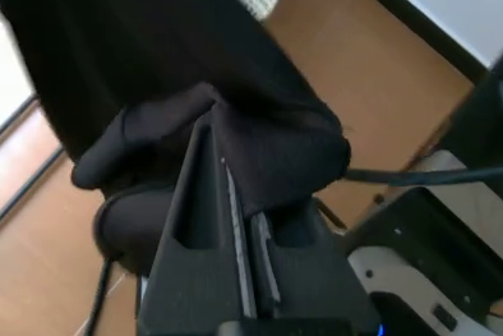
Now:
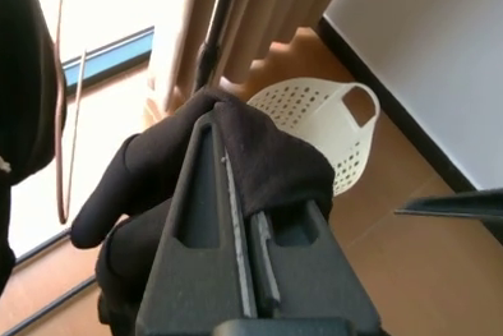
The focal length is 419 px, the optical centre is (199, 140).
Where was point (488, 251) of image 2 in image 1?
[411, 49]
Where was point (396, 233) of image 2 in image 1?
[325, 54]
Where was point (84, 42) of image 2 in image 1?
out of view
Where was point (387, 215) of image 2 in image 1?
[313, 39]
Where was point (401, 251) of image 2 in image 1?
[332, 70]
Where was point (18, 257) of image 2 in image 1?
out of view
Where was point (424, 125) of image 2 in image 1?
out of view
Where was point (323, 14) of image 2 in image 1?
out of view
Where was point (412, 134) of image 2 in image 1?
out of view
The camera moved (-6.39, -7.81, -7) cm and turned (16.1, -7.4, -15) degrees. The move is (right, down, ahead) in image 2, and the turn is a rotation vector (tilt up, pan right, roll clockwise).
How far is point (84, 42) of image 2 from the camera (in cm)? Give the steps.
Same point in image 1: out of view, so can't triangulate
Depth ≈ 150.9 cm
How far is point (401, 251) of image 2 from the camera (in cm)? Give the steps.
Same point in image 1: (332, 70)
Lens distortion: small
With the camera's turn undone = (332, 70) rotated by (-16.1, 7.4, 15) degrees = (394, 233)
Shift in y = 233 − 251 = -18 px
Pixels from centre = 233 − 140 = 93 px
Depth = (focal length × move down − pixels from centre × move ahead) / shift = (419 × (-7.81) − 93 × (-7)) / (-18) = (-3272.39 − (-651)) / (-18) = -2621.39 / (-18) = 145.6 cm
